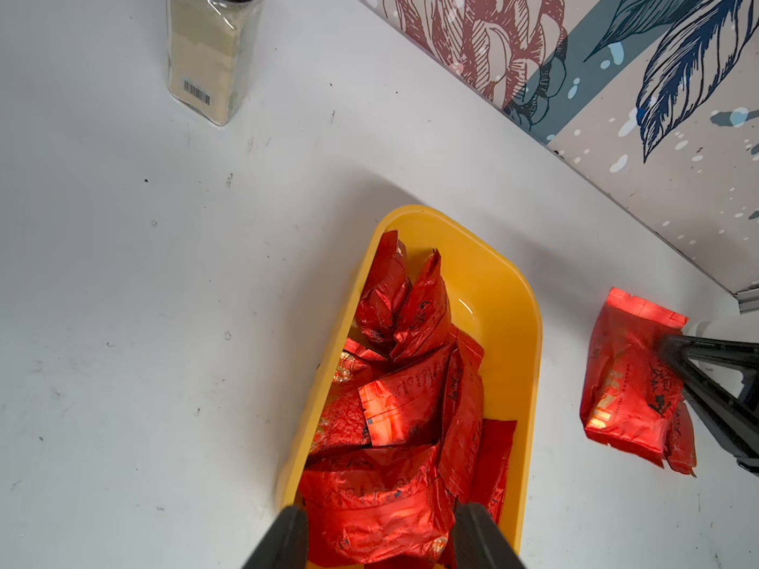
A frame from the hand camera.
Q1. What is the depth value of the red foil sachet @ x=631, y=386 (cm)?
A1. Looks like 22.4 centimeters.

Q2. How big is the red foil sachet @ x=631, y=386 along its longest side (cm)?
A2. Around 9.5 centimeters long.

